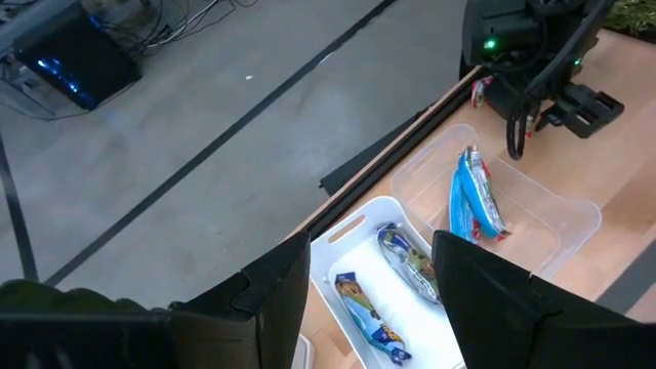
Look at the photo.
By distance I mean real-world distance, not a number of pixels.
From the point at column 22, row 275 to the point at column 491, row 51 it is 242.9 cm.
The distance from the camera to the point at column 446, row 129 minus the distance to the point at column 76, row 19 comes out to -151.8 cm.
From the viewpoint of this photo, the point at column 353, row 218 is 42.4 cm away.
